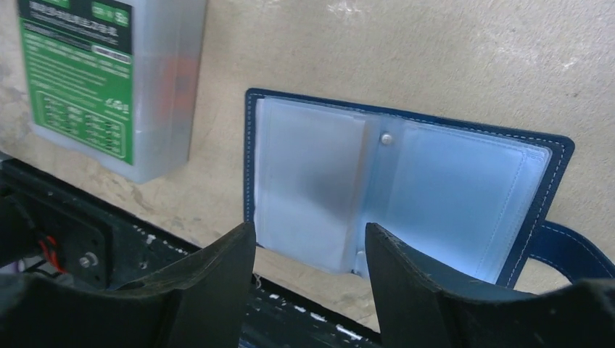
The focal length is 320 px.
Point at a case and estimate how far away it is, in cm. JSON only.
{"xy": [80, 80], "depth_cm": 16.2}
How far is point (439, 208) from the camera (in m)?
0.156
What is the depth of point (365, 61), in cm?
15.3
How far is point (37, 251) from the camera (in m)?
0.283
